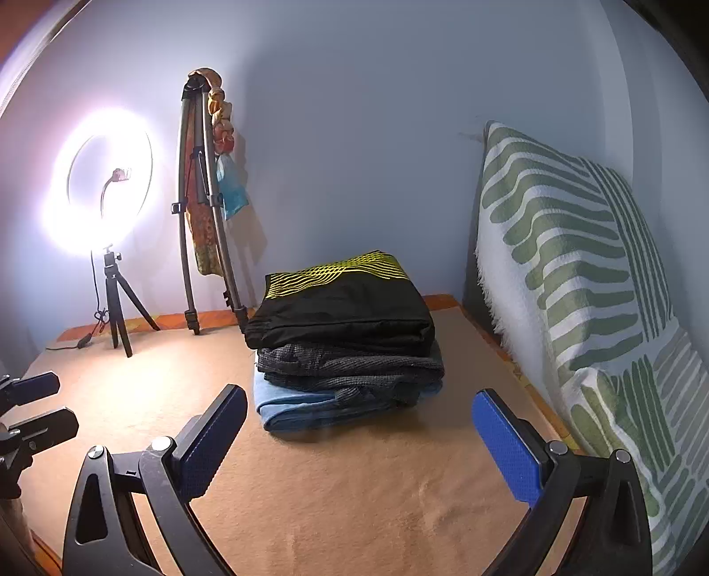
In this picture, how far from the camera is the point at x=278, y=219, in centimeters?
Depth: 50.3 cm.
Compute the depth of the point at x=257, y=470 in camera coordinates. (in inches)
Somewhere near 9.6 in.
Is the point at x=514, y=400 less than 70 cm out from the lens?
Yes.
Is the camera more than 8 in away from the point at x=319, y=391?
Yes.
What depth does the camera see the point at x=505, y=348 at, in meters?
The point at x=505, y=348 sits about 0.436 m away.
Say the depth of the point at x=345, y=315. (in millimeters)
Depth: 336 mm.
